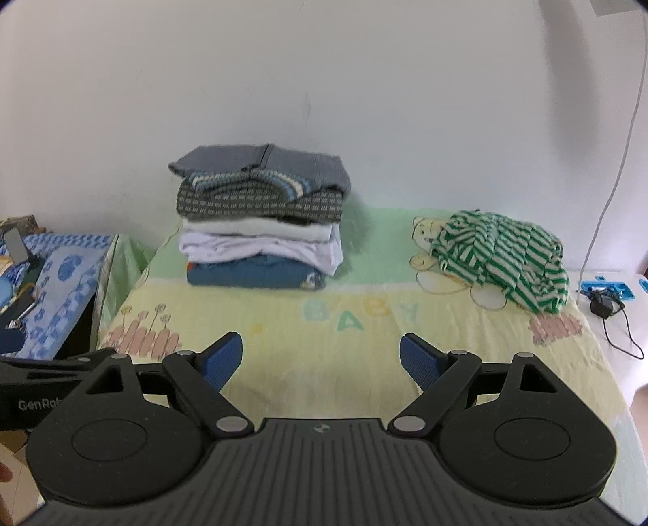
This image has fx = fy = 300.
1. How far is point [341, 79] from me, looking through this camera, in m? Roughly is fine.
0.47 metres or so.
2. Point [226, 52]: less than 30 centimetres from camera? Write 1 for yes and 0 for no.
0
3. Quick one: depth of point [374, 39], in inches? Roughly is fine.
17 inches.
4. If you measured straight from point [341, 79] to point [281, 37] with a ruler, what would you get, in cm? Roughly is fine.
Straight line: 14 centimetres.
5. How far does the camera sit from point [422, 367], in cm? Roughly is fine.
Roughly 11 centimetres from the viewpoint.
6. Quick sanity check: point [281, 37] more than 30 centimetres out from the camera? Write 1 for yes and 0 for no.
1
